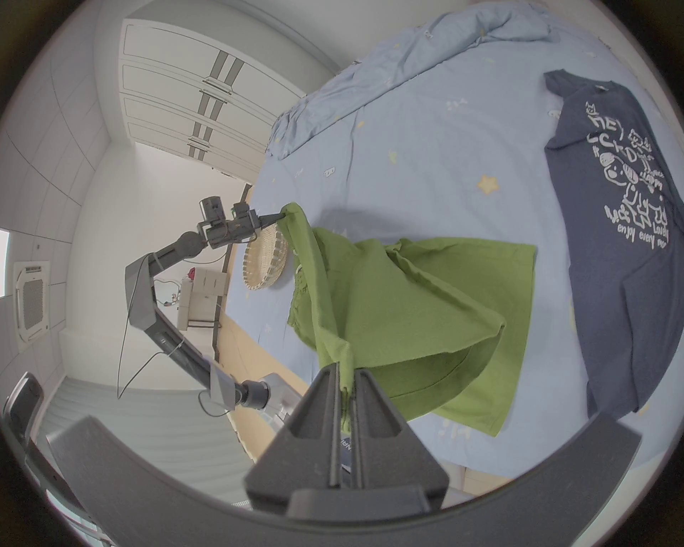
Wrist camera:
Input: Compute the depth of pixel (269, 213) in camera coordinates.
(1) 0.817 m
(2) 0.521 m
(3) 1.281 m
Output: 1
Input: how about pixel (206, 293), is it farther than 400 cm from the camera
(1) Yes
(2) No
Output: 2
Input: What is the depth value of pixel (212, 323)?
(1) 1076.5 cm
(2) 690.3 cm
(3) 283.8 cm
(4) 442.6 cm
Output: 3
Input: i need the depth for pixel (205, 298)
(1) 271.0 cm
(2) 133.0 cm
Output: 1
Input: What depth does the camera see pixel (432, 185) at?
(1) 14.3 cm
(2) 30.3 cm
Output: 2
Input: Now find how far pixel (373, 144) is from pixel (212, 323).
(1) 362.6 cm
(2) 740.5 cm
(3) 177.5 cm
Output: 1
